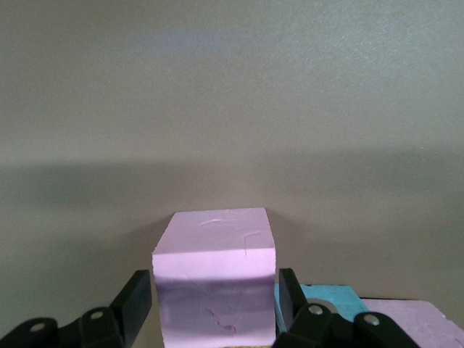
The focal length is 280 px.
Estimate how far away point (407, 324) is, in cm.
18.8
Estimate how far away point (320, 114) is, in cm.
18.4
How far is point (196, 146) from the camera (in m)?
0.188
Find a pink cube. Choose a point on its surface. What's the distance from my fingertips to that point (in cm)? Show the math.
Where the fingertips would meet: pixel (215, 277), depth ≈ 16.4 cm
Pink cube: pixel (214, 255), depth ≈ 14.0 cm
Ahead = object depth − fingertip depth = 14.0 − 16.4 = -2.4 cm
Right of the fingertips ≈ 0.2 cm
Down from the fingertips ≈ -2.0 cm
Distance = √(ahead² + right² + down²) = √((-2.4)² + 0.2² + (-2.0)²) = 3.1 cm
